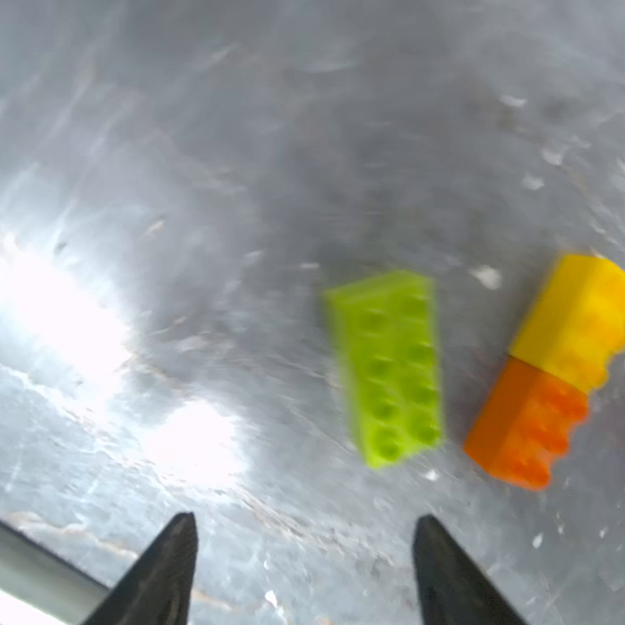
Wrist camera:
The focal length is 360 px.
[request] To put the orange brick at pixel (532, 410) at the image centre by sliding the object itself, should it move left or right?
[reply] left
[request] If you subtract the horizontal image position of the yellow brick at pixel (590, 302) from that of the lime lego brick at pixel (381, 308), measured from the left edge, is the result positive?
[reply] no
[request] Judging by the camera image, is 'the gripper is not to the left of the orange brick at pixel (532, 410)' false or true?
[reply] false
